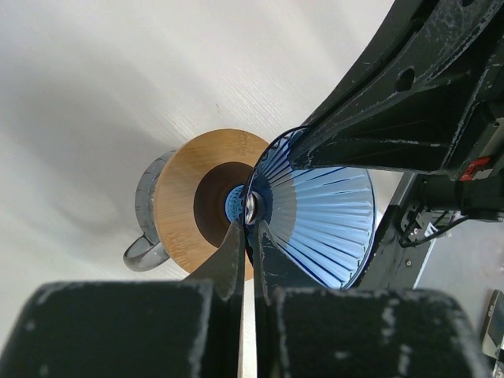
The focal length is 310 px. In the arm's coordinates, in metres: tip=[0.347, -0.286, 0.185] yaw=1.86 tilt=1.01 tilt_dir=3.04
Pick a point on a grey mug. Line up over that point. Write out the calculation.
Grey mug: pixel (142, 216)
Going straight down, the gripper lands at: (194, 219)
Offset right in the image: about -0.019 m
Offset up in the image: about -0.003 m
Image right, in the arm's axes = (cos(yaw), sin(yaw)) = (cos(1.86), sin(1.86)) = (-0.285, 0.958)
Image up, in the arm's axes = (-sin(yaw), cos(yaw)) = (-0.958, -0.285)
Move = offset right * image right + offset up * image up = -0.019 * (-0.285, 0.958) + (-0.003) * (-0.958, -0.285) = (0.008, -0.017) m
Goal = tip + move = (0.347, -0.286) + (0.008, -0.017) = (0.355, -0.303) m
Distance to move = sqrt(0.008^2 + (-0.017)^2) = 0.019 m
Already lined up (within 0.02 m)? 0.019 < 0.02, so yes
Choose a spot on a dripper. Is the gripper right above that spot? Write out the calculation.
Dripper: pixel (323, 220)
Going straight down, the gripper lands at: (194, 219)
Offset right in the image: about 0.060 m
Offset up in the image: about 0.000 m
Image right, in the arm's axes = (cos(yaw), sin(yaw)) = (cos(1.86), sin(1.86)) = (-0.285, 0.958)
Image up, in the arm's axes = (-sin(yaw), cos(yaw)) = (-0.958, -0.285)
Move = offset right * image right + offset up * image up = 0.060 * (-0.285, 0.958) + 0.000 * (-0.958, -0.285) = (-0.017, 0.057) m
Goal = tip + move = (0.347, -0.286) + (-0.017, 0.057) = (0.330, -0.229) m
Distance to move = sqrt((-0.017)^2 + 0.057^2) = 0.059 m
Lined up (within 0.02 m)? 0.059 >= 0.02, so no
